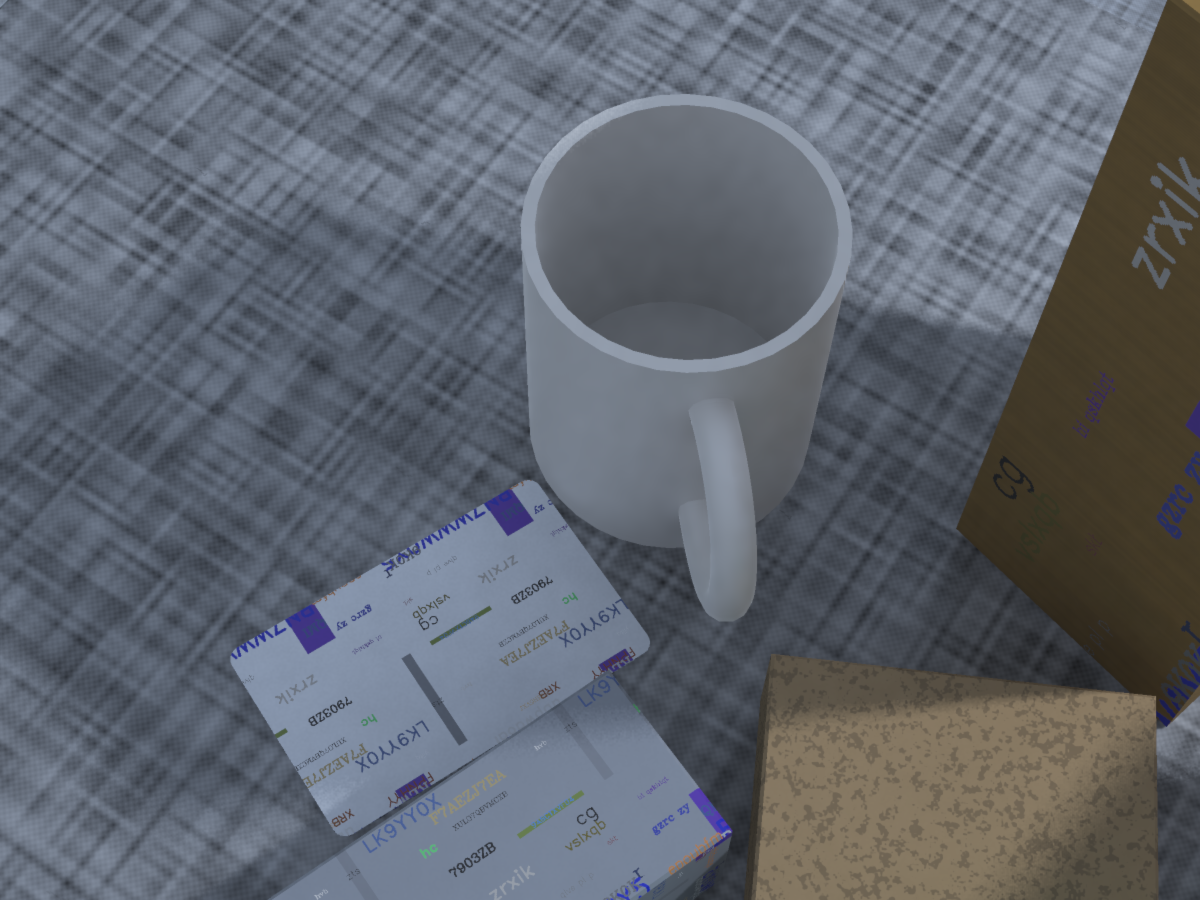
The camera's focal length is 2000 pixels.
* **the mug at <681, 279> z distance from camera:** 504 millimetres
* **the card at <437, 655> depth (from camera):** 473 millimetres
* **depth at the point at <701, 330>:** 510 millimetres
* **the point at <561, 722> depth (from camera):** 425 millimetres
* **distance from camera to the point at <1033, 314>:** 518 millimetres
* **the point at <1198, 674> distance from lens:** 439 millimetres
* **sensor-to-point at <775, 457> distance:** 462 millimetres
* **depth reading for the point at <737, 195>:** 466 millimetres
